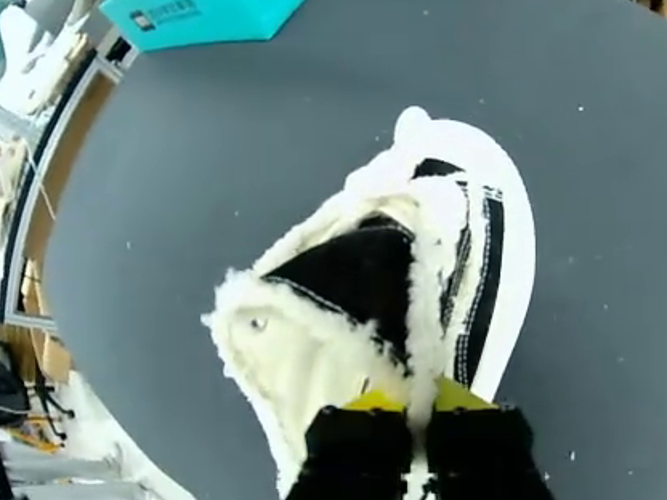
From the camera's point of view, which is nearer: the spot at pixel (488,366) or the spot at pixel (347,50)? the spot at pixel (488,366)
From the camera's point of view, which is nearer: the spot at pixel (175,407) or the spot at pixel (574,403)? the spot at pixel (574,403)
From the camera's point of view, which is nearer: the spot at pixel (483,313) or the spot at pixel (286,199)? the spot at pixel (483,313)
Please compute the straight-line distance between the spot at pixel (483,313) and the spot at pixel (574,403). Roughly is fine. 9 centimeters
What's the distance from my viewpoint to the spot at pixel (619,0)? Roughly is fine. 20 centimeters
